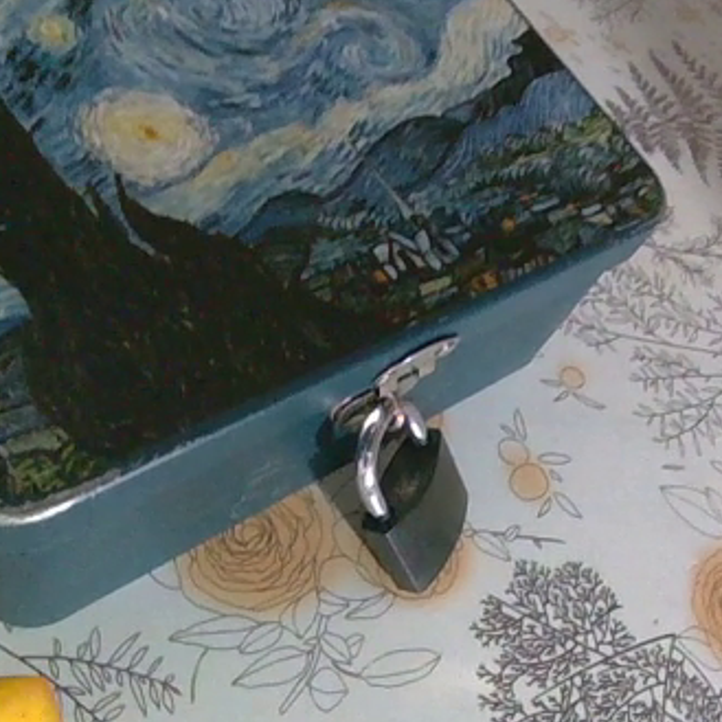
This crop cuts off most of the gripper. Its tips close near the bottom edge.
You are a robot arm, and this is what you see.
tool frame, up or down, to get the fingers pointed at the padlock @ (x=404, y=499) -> down
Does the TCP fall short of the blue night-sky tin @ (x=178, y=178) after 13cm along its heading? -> no
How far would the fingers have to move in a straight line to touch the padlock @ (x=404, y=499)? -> about 11cm
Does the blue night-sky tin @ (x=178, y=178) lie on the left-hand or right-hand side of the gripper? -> left
